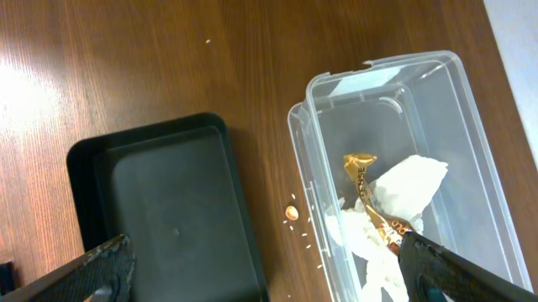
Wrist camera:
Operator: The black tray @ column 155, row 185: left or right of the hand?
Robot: left
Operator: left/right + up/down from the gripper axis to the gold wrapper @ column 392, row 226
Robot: right: 153 millimetres and down: 160 millimetres
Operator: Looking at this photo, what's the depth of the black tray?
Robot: around 354 millimetres
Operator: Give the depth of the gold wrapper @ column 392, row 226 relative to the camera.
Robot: around 337 millimetres
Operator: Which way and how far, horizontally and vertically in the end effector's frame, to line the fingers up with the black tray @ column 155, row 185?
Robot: left: 148 millimetres and down: 123 millimetres
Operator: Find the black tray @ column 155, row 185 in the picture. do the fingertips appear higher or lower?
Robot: lower
